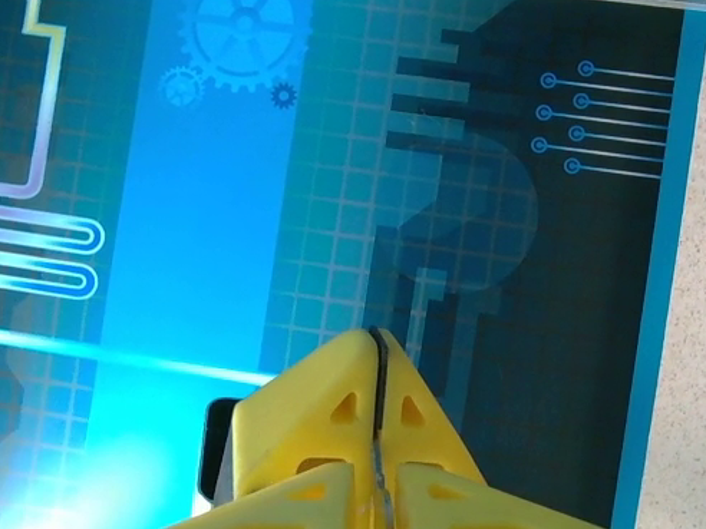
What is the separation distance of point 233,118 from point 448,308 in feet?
1.08

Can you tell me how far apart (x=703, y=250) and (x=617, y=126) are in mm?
198

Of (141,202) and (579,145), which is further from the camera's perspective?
(141,202)

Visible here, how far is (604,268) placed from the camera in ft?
2.00

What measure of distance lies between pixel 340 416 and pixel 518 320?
0.55 metres

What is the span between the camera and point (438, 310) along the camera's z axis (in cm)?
62.5

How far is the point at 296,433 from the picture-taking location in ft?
0.33

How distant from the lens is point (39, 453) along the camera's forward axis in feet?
2.16

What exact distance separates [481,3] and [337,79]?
18.2 cm

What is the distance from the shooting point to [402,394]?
0.11m

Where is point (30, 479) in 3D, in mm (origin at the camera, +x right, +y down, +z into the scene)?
(-379, 254, 657)

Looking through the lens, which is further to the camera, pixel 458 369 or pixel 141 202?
pixel 141 202

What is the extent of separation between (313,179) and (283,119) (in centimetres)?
7.8

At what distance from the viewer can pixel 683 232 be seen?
0.52m

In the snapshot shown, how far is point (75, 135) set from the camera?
67.1 cm

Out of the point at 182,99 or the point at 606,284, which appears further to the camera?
the point at 182,99

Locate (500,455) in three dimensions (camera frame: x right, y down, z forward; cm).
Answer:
(16.3, 21.2, 61.1)

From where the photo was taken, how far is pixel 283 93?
653mm

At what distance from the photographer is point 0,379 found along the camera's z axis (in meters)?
0.66

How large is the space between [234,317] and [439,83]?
0.35 metres

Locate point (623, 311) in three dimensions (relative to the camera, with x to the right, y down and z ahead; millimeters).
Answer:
(297, 52, 606)
